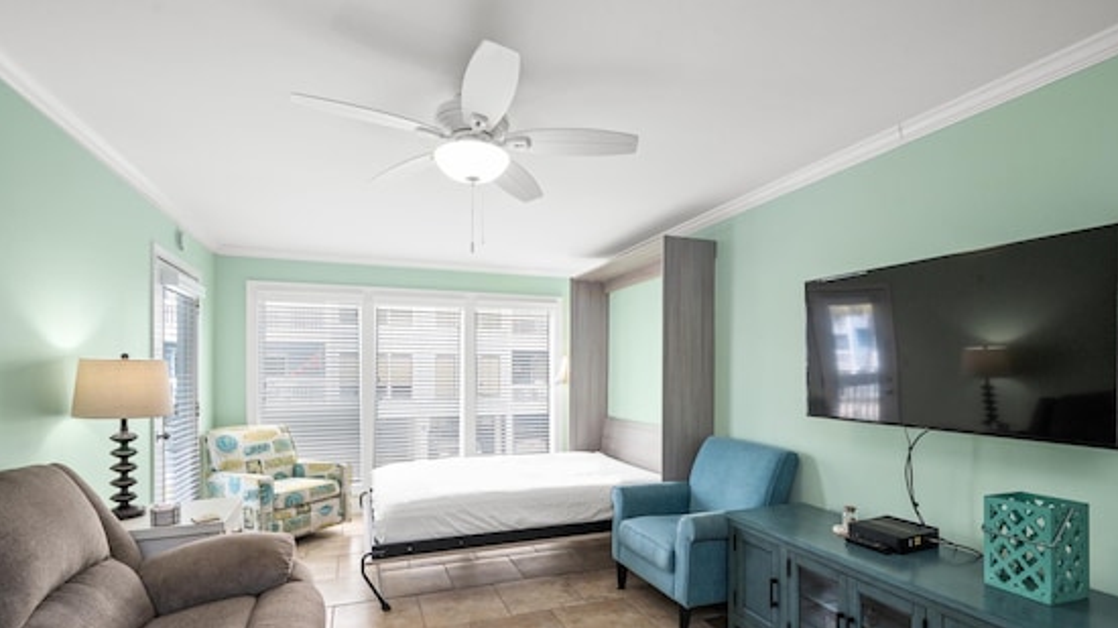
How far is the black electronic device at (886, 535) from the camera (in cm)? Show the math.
Edges: (847, 527), (938, 543)
Real size ≈ 39.7 cm
Apparent size = √((938 − 847)² + (543 − 527)²) = 92 px
Focal length ≈ 540 px
Distance from the camera = focal length × real size ÷ apparent size = 540 × 39.7 ÷ 92 = 233.0 cm
